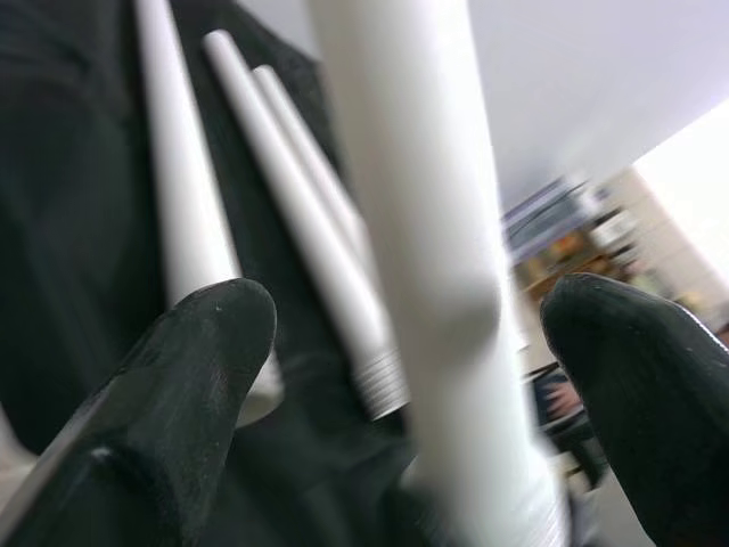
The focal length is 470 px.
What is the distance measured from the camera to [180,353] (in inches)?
2.53

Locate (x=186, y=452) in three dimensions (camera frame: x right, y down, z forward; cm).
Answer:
(-2.4, 2.4, 6.1)

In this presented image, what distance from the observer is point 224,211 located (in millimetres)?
319

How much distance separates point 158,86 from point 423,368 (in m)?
0.321

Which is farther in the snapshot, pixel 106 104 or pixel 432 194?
pixel 106 104

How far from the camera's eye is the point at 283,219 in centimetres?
37.9

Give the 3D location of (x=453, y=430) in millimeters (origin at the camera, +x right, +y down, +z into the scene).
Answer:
(18, 34, 99)

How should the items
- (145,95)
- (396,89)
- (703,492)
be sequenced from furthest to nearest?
(145,95) → (396,89) → (703,492)

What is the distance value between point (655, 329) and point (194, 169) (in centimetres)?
28.0

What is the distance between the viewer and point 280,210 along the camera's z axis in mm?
382

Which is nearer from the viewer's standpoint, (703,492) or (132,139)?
(703,492)

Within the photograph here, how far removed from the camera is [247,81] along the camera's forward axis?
44.1 centimetres

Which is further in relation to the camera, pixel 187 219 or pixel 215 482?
pixel 187 219

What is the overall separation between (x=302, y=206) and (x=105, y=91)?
0.513 feet

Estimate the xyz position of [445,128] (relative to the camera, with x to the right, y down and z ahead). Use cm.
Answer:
(1.5, -2.8, 9.1)

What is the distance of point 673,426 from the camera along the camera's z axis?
62 millimetres

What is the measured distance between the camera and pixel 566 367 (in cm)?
9.2

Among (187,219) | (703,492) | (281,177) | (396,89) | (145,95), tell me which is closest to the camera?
(703,492)

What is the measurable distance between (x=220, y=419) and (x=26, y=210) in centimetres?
19.3

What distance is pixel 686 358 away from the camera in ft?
0.205

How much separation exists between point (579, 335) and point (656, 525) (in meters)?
0.032

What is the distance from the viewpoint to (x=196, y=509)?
0.208 ft
